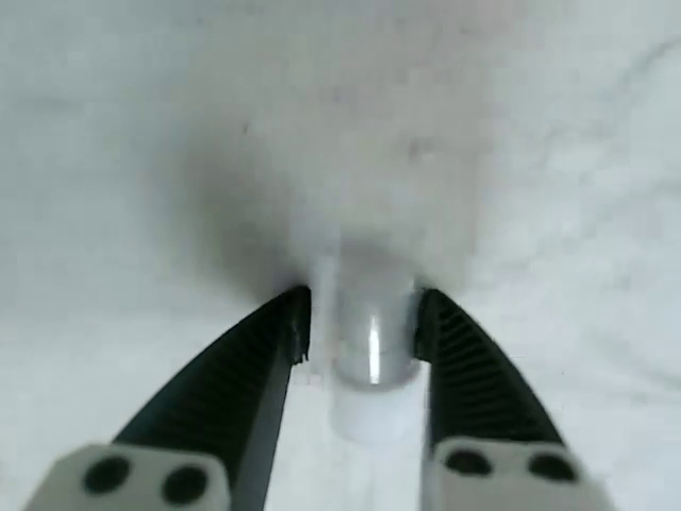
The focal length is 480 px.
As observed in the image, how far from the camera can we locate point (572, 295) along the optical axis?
0.528 feet

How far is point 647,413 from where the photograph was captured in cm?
18.8

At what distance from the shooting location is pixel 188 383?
0.328 feet

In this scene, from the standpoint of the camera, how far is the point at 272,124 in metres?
0.128

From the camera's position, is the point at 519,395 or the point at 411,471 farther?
the point at 411,471

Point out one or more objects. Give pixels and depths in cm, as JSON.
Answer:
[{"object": "tabletop", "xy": [161, 128], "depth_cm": 12.6}]

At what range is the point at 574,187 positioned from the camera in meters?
0.144

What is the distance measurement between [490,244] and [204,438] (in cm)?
10.1

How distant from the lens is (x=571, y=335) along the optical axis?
0.168m

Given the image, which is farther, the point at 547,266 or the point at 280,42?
the point at 547,266

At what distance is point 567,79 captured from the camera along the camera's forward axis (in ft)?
0.427

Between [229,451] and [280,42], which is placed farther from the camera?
[280,42]

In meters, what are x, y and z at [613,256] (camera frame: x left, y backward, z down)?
(-0.086, -0.156, 0.000)

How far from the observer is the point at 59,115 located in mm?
123

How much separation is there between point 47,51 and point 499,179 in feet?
0.402

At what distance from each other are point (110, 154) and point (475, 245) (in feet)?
0.353

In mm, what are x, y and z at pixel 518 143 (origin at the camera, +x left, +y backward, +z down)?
(-48, -136, -32)

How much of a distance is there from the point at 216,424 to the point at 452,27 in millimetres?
107
